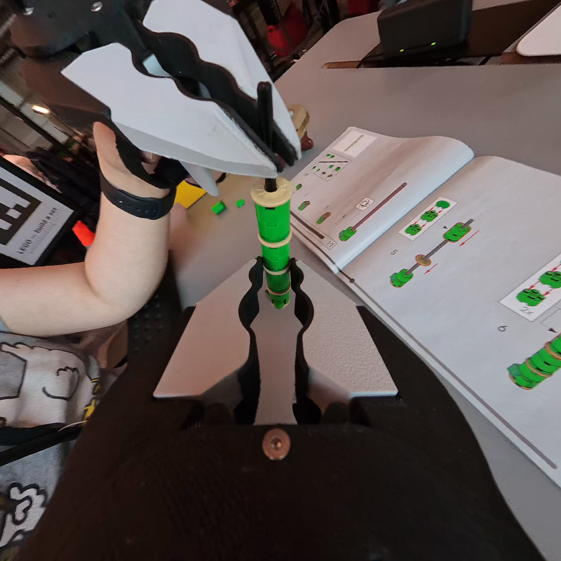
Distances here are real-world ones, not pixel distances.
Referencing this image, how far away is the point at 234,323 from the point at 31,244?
888 millimetres

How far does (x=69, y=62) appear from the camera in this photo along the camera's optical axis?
0.322ft

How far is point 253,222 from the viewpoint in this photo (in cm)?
36.6

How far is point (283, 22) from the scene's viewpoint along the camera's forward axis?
9.196 feet

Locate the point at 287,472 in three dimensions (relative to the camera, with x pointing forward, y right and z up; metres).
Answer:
(0.046, 0.001, -0.038)

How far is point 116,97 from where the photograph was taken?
8.6 centimetres

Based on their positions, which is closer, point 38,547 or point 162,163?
point 38,547

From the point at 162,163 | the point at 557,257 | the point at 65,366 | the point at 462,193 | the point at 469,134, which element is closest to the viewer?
the point at 162,163

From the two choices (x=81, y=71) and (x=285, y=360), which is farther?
(x=285, y=360)

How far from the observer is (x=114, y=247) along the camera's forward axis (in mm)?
285

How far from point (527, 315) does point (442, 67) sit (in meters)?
0.364

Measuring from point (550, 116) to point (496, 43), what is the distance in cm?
16.8

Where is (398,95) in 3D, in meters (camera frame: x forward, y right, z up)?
(0.339, 0.171, 0.266)

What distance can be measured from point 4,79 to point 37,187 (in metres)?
6.890

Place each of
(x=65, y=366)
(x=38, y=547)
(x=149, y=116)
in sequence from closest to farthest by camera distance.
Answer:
(x=38, y=547) < (x=149, y=116) < (x=65, y=366)

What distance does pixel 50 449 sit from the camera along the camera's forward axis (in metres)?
0.244

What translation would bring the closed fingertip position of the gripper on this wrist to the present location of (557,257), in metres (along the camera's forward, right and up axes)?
(0.008, 0.192, 0.002)

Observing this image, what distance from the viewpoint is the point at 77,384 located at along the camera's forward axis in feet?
1.003

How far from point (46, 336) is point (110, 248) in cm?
18.8

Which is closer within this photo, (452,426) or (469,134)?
(452,426)

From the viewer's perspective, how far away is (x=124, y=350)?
0.514 m

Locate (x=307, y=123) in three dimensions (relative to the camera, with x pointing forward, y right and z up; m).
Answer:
(0.361, 0.041, 0.241)

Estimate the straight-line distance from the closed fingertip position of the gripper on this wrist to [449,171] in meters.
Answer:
0.206

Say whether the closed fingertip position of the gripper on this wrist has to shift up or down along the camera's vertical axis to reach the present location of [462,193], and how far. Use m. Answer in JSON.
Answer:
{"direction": "up", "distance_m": 0.066}

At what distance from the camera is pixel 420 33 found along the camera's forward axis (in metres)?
0.343

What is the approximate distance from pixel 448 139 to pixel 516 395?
23.3 cm

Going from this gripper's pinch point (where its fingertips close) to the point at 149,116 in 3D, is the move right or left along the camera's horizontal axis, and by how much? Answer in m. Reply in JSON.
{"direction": "left", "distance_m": 0.044}
